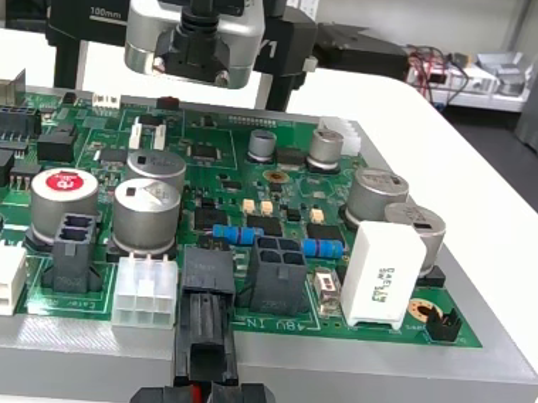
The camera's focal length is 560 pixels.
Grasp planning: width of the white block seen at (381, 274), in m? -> I'd say 0.015 m.
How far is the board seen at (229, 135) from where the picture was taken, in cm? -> Estimated at 23.4 cm.
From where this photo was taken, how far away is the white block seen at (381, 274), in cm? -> The white block seen at (381, 274) sits about 12.3 cm away.
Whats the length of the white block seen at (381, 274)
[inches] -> Roughly 0.9 in at its longest.
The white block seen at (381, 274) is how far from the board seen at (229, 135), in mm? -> Somewhere around 120 mm.
